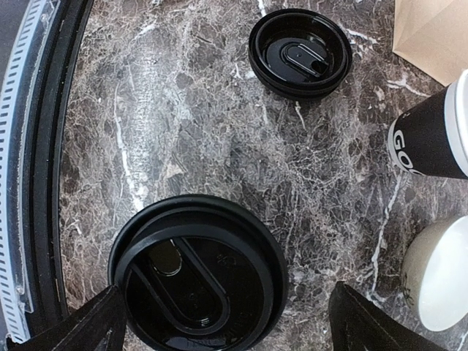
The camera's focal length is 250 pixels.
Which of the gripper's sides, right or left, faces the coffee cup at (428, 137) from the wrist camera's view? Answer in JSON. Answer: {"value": "right"}
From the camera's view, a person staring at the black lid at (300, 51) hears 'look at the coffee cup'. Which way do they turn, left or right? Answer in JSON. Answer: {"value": "right"}
